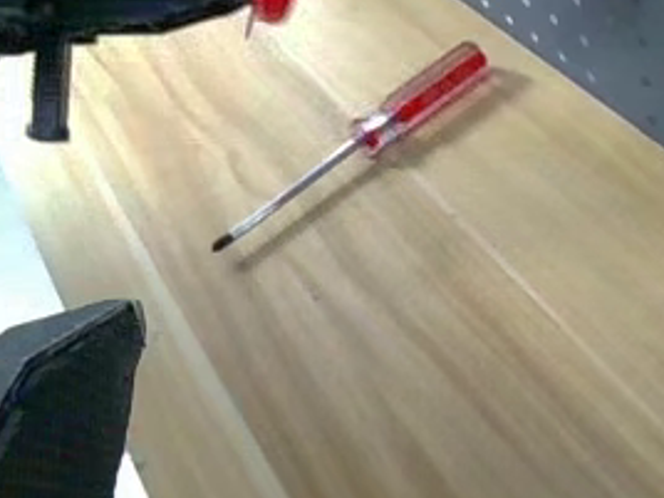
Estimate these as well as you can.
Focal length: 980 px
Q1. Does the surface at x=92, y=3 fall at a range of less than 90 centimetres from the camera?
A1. yes

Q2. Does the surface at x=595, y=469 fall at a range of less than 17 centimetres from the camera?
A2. no

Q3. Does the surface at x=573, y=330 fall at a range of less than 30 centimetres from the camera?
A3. no

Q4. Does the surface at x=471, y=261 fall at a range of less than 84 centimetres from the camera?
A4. yes

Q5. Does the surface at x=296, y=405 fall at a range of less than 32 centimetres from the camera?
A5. no

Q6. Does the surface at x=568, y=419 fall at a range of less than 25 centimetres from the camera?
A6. no

